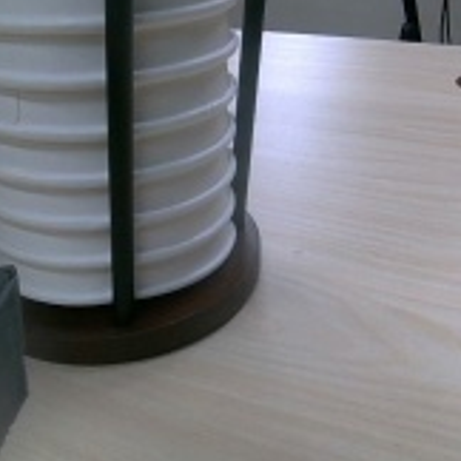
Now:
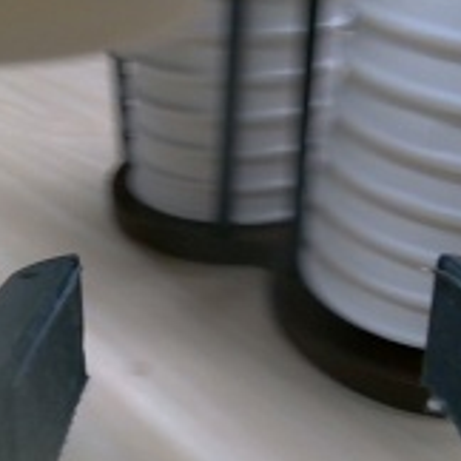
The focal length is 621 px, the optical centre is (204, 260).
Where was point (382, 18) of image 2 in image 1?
out of view
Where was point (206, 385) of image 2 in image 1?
out of view
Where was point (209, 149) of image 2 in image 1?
out of view
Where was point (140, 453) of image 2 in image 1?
out of view
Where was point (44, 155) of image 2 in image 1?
out of view
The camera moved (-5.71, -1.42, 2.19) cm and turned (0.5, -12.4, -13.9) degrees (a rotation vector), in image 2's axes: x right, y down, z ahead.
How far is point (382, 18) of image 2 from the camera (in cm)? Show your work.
Same point in image 1: out of view, so can't triangulate
Depth ≈ 15.1 cm
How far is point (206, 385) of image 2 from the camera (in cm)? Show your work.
Same point in image 1: out of view, so can't triangulate
Depth ≈ 18.5 cm
